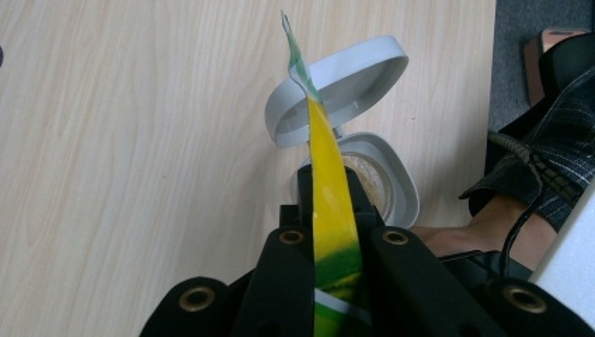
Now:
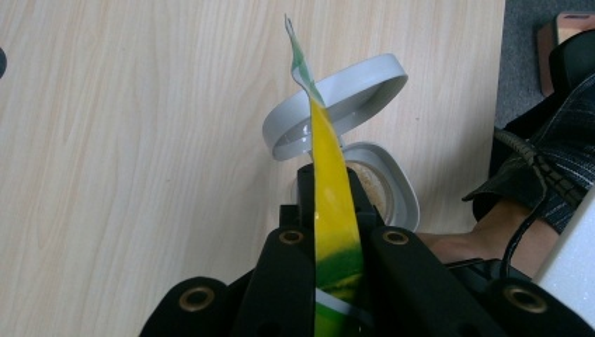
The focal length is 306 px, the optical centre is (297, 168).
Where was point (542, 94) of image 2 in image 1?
[530, 105]
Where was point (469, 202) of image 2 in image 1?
[465, 200]
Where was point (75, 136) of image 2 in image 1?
[70, 132]
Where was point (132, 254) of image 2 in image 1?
[126, 252]
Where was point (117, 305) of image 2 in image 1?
[108, 305]
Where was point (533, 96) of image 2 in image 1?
[522, 107]
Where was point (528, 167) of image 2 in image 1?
[523, 164]
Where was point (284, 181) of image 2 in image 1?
[282, 178]
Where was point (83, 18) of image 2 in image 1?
[83, 16]
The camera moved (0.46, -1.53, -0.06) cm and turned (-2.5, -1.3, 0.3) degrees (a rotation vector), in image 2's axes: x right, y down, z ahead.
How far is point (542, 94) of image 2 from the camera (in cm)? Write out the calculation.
Match in image 1: (530, 105)
Lens distortion: small
With the camera's turn undone = (530, 105) rotated by (2.5, 1.3, -0.3) degrees = (543, 88)
Parallax in y = 88 − 94 = -6 px, too small to triangulate
Depth by eye ≈ 99.9 cm
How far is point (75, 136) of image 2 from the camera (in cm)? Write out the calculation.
Match in image 1: (70, 132)
Lens distortion: small
With the camera's turn undone = (70, 132) rotated by (2.5, 1.3, -0.3) degrees = (79, 120)
Parallax in y = 120 − 136 = -16 px
Pixels from centre = 120 − 168 = -48 px
Depth = (focal length × move down − pixels from centre × move ahead) ÷ parallax = (306 × (-1.53) − (-48) × (-0.06)) ÷ (-16) = (-468.18 − 2.88) ÷ (-16) = -471.06 ÷ (-16) = 29.4 cm
